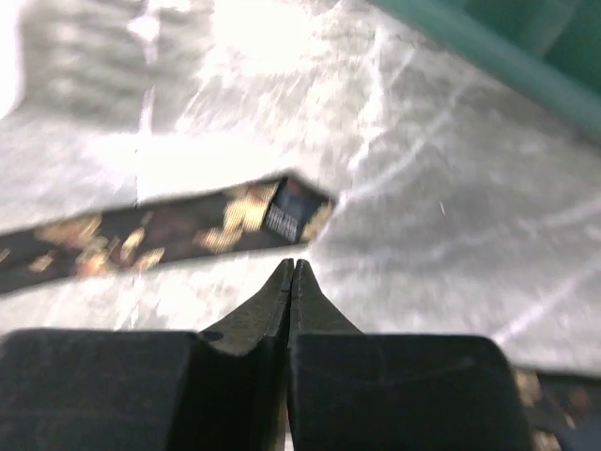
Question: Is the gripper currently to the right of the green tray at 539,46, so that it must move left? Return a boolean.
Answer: False

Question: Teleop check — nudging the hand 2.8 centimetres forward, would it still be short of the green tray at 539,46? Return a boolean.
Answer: True

